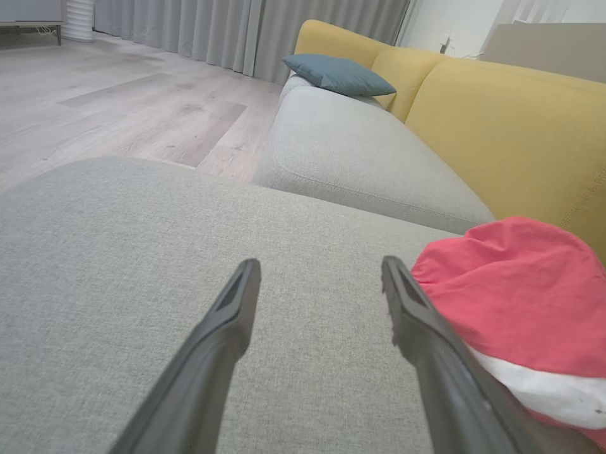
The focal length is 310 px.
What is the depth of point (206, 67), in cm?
304.9
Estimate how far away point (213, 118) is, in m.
1.788
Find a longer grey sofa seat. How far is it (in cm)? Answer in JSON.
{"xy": [70, 279], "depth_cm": 21.4}
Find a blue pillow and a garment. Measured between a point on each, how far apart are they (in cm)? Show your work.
Blue pillow: at (336, 74), depth ≈ 153.3 cm
Garment: at (516, 282), depth ≈ 23.1 cm
Offset in the image plane ≈ 86.8 cm
Depth offset = 153.3 − 23.1 = 130.2 cm
Total distance = √(offset in the image plane² + depth offset²) = √(86.8² + 130.2²) = 156.5 cm
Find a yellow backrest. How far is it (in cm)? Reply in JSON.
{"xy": [584, 155], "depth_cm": 58.9}
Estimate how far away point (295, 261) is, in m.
0.292
